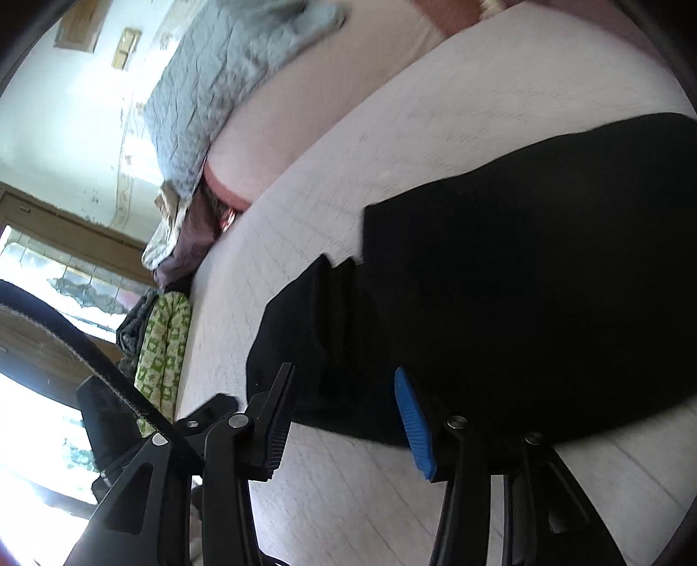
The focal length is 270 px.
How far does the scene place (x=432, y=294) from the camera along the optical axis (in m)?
0.147

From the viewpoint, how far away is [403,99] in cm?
26.8

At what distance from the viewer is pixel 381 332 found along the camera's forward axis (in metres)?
0.166

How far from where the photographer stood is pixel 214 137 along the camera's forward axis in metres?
0.520

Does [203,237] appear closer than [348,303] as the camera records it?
No

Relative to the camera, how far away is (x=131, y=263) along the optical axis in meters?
1.132

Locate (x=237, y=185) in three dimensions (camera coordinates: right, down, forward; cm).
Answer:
(-27.9, -30.0, 61.6)

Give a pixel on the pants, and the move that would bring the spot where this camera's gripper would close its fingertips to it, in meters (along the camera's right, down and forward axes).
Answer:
(523, 283), offset (0.086, -0.044, -0.020)

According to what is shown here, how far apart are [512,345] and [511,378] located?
1.5 centimetres

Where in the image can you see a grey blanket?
[209,87]

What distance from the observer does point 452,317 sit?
0.134 meters

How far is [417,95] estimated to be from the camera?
246mm

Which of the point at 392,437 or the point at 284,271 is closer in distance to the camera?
the point at 392,437

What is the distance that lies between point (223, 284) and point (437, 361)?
526 mm

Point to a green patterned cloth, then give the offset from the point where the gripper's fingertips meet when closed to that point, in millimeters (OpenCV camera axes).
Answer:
(166, 348), offset (-547, 116, 551)

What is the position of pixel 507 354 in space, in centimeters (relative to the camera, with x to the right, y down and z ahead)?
(7.7, 2.6, 10.7)

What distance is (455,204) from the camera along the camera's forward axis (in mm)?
147

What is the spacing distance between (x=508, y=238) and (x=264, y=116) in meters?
0.544

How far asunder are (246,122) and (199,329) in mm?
517

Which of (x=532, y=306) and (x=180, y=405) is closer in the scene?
(x=532, y=306)
